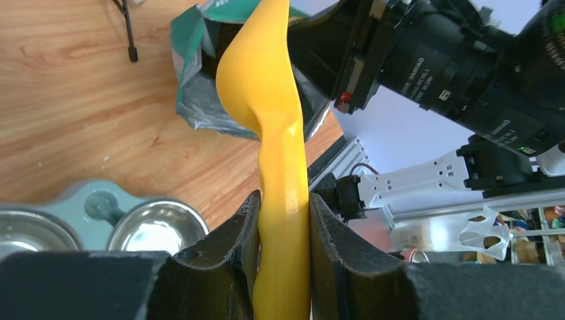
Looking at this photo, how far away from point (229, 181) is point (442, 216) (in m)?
0.602

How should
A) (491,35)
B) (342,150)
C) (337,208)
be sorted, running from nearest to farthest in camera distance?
(491,35)
(337,208)
(342,150)

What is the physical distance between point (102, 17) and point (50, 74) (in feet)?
0.414

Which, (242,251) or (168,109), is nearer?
(242,251)

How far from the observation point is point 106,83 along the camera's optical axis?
16.29 inches

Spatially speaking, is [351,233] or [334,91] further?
[334,91]

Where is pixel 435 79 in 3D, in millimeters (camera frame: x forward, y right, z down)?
(170, 88, -49)

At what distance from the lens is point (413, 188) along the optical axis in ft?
1.554

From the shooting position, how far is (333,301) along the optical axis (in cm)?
6.5

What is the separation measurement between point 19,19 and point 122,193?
0.257 m

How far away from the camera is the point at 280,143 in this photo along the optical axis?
138 millimetres

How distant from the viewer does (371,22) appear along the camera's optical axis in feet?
0.546

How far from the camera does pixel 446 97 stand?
17.3 cm

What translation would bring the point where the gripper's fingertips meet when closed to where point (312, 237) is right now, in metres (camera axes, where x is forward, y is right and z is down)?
(-0.040, 0.011, 0.011)

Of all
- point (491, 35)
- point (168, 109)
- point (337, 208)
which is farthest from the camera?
point (337, 208)

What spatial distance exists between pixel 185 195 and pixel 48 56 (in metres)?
0.258

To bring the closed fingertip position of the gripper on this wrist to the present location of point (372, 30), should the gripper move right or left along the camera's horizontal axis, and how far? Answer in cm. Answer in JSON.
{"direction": "right", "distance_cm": 5.2}

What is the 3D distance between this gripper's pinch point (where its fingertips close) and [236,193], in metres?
0.393

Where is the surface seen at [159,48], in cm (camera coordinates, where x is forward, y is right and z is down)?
(48.8, -21.9, -19.5)

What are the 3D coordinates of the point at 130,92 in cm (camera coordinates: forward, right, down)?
(43.6, -24.0, -10.7)

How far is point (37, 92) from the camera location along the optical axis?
1.163 ft

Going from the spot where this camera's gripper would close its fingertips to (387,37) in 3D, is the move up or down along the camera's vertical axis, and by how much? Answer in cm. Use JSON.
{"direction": "up", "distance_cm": 8.6}

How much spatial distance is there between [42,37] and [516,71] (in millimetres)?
506

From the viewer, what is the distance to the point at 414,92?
183mm

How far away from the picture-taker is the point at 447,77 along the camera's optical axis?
0.546ft

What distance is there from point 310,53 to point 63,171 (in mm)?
336

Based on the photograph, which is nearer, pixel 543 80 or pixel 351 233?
pixel 351 233
